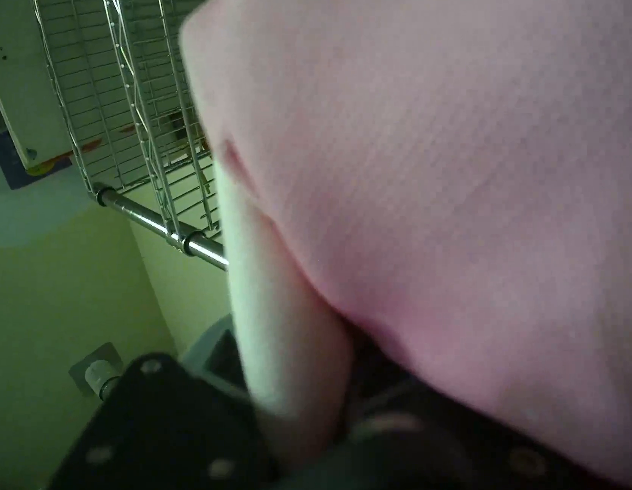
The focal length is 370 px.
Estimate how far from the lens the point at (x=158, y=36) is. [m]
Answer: 0.53 m.
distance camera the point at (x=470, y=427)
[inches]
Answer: 3 in.
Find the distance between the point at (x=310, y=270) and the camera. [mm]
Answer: 76 mm.
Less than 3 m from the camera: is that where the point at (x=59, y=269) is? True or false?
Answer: True.
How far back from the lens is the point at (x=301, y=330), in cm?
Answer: 8 cm.
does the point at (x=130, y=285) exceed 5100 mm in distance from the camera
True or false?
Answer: False.
